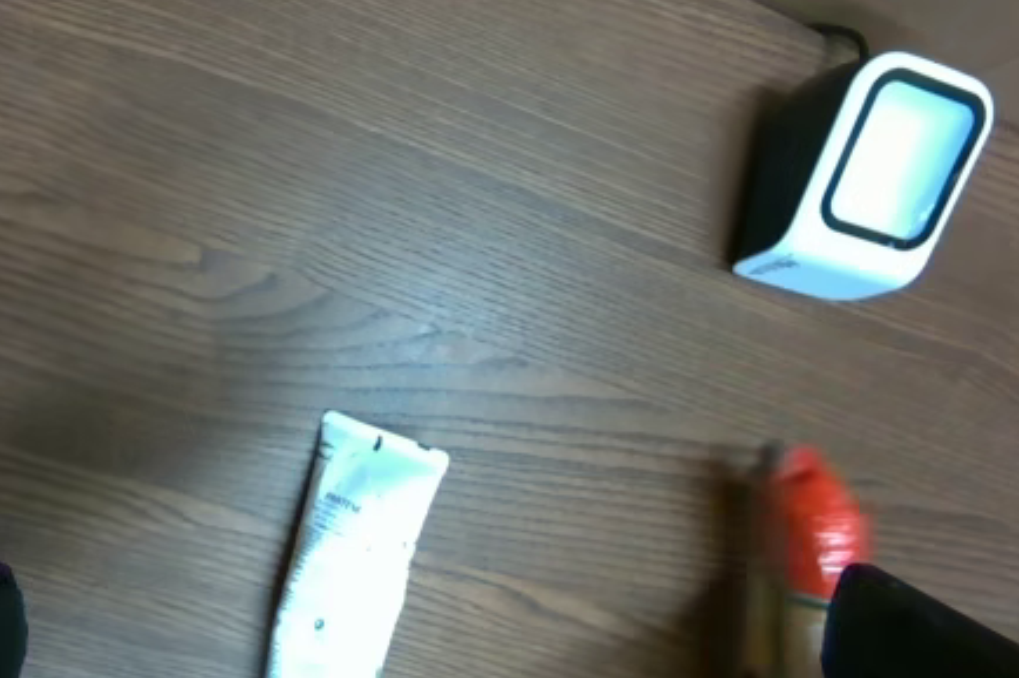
Operator: Locate a tube with one point.
Robot: 351,582
Operator: Verify: width of the scanner > 5.8 cm?
Robot: yes
